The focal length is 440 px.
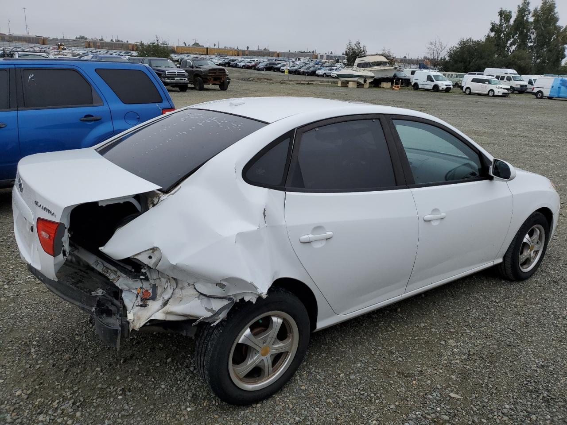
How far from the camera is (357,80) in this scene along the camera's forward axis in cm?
3972

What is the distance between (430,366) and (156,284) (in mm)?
1839

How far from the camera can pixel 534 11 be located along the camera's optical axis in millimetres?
74125

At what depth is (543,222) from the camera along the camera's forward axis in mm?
3988

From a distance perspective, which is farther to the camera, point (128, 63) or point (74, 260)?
point (128, 63)

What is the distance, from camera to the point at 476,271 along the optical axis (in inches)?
142

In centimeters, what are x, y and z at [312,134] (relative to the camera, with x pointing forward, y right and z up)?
(262, 18, 47)

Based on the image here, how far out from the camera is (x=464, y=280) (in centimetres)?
405

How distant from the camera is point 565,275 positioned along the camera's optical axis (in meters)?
4.20

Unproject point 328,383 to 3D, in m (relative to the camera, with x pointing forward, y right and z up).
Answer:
(2.65, 0.27, -1.04)

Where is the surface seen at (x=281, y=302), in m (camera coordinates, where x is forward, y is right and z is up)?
(2.32, -0.01, -0.48)

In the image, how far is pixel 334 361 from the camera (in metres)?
2.85

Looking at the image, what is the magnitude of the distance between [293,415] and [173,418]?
64 cm

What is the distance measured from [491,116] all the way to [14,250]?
1978cm

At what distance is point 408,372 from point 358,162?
4.50 feet

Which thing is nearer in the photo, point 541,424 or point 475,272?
point 541,424

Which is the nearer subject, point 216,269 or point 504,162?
point 216,269

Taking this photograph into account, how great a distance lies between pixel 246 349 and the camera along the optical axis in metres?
2.41

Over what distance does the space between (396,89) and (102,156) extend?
128 ft

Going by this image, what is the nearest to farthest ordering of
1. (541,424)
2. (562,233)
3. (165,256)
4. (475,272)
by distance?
(165,256) < (541,424) < (475,272) < (562,233)

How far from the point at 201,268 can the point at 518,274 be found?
317cm

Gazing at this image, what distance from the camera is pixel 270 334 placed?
2.40m

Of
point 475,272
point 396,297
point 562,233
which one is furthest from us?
point 562,233
